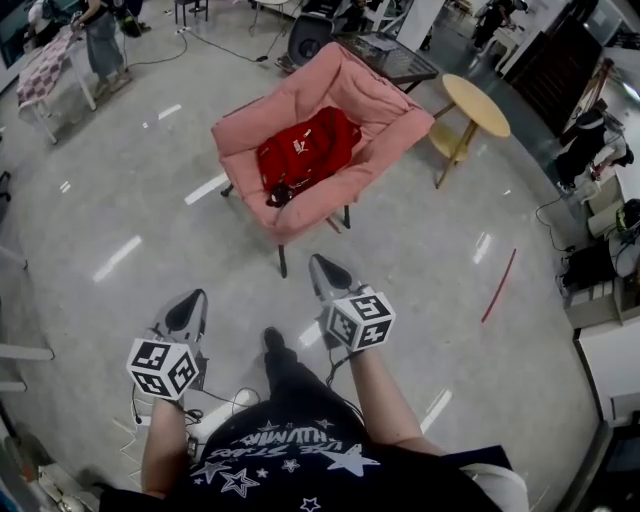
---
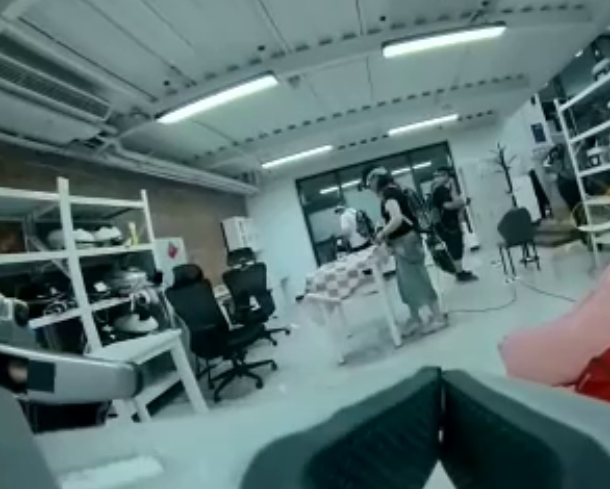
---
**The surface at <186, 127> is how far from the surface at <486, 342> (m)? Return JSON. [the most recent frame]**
{"estimate_m": 4.26}

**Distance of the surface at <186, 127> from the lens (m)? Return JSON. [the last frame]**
{"estimate_m": 4.23}

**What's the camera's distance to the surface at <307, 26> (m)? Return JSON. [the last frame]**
{"estimate_m": 2.57}

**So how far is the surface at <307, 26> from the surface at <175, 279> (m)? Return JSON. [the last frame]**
{"estimate_m": 2.57}

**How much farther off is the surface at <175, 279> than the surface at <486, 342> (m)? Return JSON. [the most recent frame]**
{"estimate_m": 1.09}

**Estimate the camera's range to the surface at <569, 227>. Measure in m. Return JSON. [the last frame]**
{"estimate_m": 3.51}

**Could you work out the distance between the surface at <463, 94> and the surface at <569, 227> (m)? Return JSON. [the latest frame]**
{"estimate_m": 2.70}

